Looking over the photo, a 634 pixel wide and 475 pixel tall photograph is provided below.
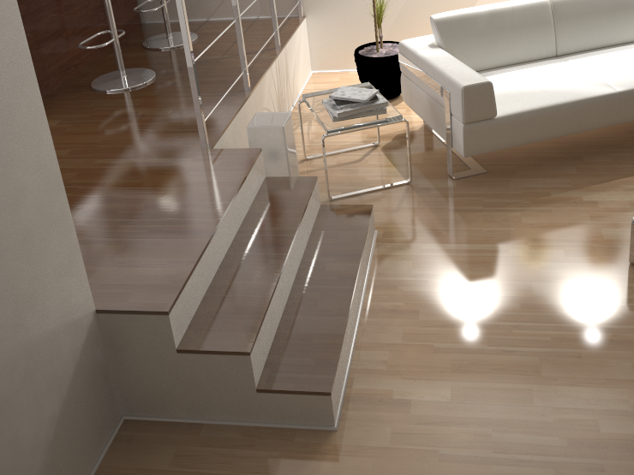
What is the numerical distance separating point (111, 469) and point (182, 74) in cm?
259

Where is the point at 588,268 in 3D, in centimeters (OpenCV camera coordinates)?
(114, 13, 320)

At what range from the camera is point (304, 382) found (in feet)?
8.51

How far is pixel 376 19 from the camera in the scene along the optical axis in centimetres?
479

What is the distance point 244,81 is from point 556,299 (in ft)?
6.76

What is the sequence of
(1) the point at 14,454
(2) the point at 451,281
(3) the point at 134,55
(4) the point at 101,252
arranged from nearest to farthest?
(1) the point at 14,454 < (4) the point at 101,252 < (2) the point at 451,281 < (3) the point at 134,55

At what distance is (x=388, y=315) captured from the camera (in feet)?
10.1

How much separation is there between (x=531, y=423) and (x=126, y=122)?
8.16 feet

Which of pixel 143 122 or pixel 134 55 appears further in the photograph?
pixel 134 55

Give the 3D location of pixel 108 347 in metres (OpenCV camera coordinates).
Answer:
(-0.69, 0.35, 2.61)

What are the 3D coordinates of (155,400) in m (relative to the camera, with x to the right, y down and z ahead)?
(-0.55, 0.54, 2.70)

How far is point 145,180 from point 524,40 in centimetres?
232

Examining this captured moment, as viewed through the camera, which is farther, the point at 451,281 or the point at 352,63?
the point at 352,63

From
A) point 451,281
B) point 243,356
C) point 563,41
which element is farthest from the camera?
point 563,41

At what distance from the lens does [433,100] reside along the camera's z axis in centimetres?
397

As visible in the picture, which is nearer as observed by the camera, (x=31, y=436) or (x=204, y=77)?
(x=31, y=436)

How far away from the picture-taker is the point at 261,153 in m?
3.48

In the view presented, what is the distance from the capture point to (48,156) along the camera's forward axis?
7.23ft

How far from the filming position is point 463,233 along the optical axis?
352 cm

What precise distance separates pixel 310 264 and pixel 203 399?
2.47ft

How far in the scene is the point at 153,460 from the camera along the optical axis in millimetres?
2594

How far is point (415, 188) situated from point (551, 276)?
0.97m

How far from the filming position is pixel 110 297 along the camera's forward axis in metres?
2.59
